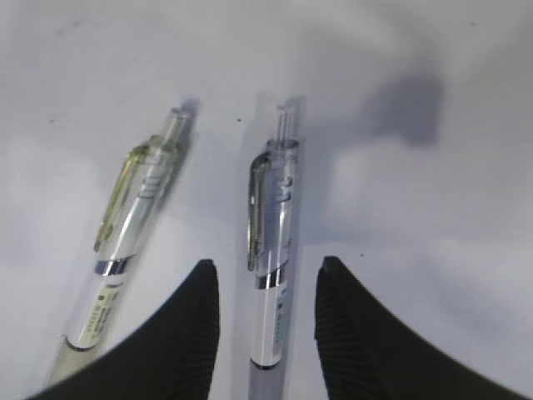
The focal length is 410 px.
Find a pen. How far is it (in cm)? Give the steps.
Location: (272, 182)
Endpoints: (248, 233), (291, 235)
Apparent span = sqrt((291 - 248)**2 + (235 - 233)**2) = 43 px
Physical span ~ 1.5 cm
Distance = focal length * physical span / apparent span = 410 * 1.5 / 43 = 14.3 cm
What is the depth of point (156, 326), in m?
0.082
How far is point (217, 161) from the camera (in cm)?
14.1
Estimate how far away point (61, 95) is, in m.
0.136
